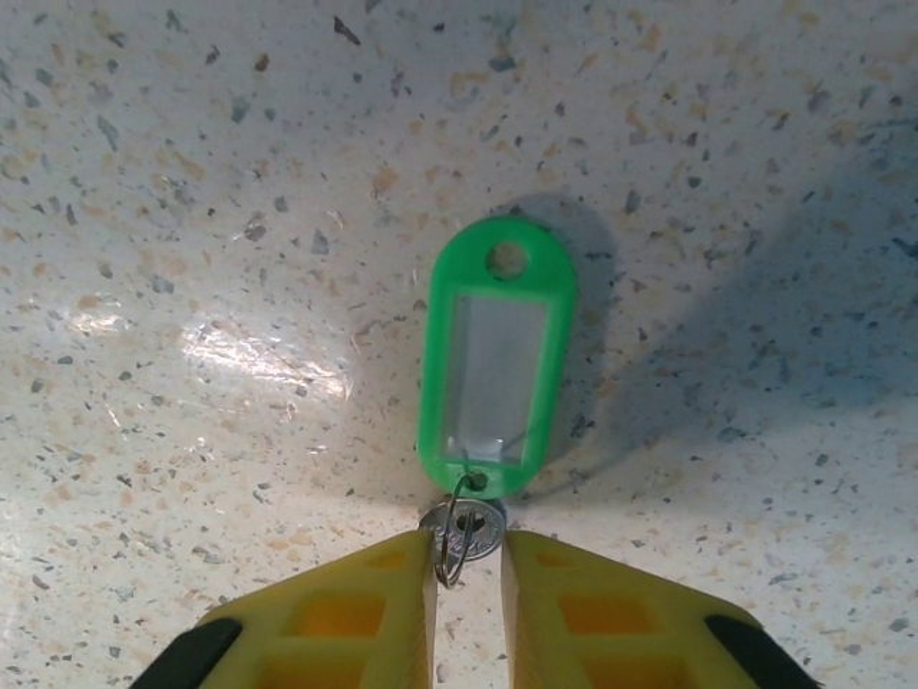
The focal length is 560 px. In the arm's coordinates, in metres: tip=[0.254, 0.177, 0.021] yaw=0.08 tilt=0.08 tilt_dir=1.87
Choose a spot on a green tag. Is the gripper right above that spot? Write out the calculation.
Green tag: at (494, 361)
Spot straight below the gripper: (470, 523)
Gap right in the image ≈ 0.005 m
Gap up in the image ≈ 0.032 m
Image right, in the arm's axes = (cos(yaw), sin(yaw)) = (cos(0.08), sin(0.08)) = (0.997, 0.080)
Image up, in the arm's axes = (-sin(yaw), cos(yaw)) = (-0.080, 0.997)
Move = gap right * image right + gap up * image up = 0.005 * (0.997, 0.080) + 0.032 * (-0.080, 0.997) = (0.002, 0.032) m
Target = tip + move = (0.254, 0.177) + (0.002, 0.032) = (0.256, 0.209) m
Distance to move = sqrt(0.002^2 + 0.032^2) = 0.032 m
Lined up (within 0.02 m)? 0.032 >= 0.02, so no
